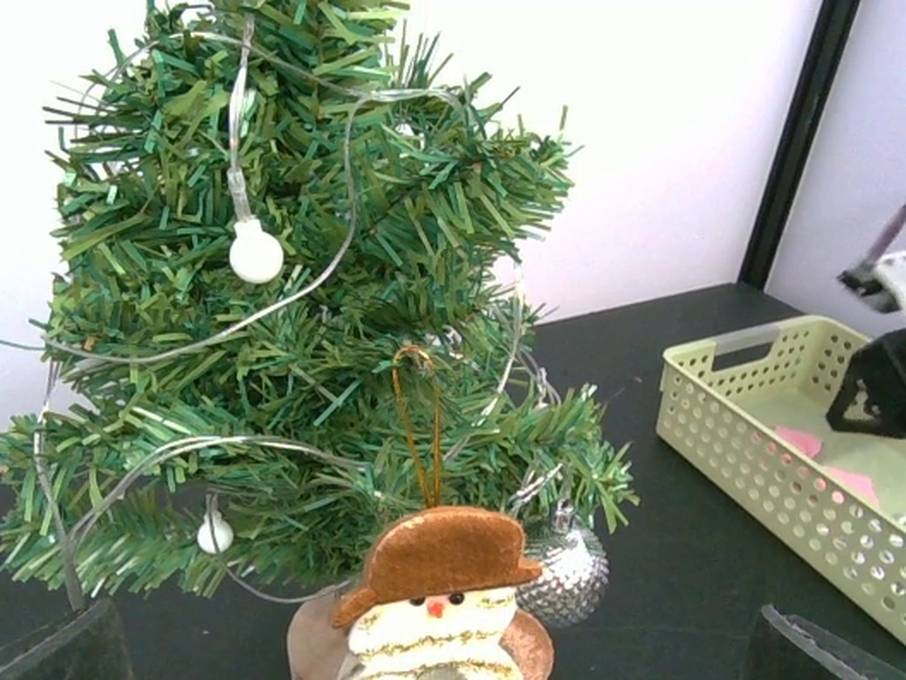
1. In a left-right flipped copy of this picture, which side would the tree located at [453, 184] be on relative to the ornament located at [254, 249], left or right?
left
2. If the tree located at [453, 184] rolls and bumps the ornament located at [254, 249], does the ornament located at [254, 249] get pushed right or left as the camera sees it?
left
